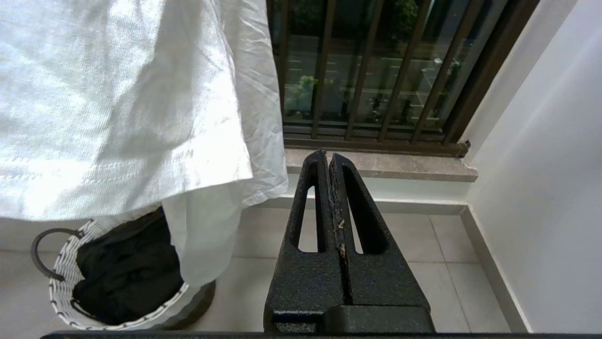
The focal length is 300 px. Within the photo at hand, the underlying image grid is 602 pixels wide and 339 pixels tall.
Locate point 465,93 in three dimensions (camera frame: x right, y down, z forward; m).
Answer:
(0.590, -0.283, 1.071)

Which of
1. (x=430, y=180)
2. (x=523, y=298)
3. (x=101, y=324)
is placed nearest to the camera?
(x=101, y=324)

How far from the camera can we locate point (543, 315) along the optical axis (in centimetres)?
92.0

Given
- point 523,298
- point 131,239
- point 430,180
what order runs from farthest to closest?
point 430,180 > point 523,298 > point 131,239

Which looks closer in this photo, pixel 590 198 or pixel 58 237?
pixel 590 198

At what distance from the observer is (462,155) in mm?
1182

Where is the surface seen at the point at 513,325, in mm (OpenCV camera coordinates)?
(732, 525, 1027)

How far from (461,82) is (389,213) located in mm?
599

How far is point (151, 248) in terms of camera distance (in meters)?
0.807

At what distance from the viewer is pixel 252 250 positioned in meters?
1.184

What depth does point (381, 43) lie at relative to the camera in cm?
95.2

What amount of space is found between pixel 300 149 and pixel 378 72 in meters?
0.395

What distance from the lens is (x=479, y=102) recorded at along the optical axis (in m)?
1.062

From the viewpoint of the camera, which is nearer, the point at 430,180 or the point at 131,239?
the point at 131,239

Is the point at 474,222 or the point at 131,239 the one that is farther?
the point at 474,222

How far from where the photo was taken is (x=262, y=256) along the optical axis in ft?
3.832

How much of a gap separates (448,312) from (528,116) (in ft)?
2.347

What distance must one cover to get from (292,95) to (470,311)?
99.9 centimetres

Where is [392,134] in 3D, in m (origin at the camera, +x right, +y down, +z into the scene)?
(0.365, -0.152, 1.205)

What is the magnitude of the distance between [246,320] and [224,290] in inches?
5.36

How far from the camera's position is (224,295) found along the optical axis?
105.9 cm

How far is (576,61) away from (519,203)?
455 mm

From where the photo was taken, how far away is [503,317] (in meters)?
1.069
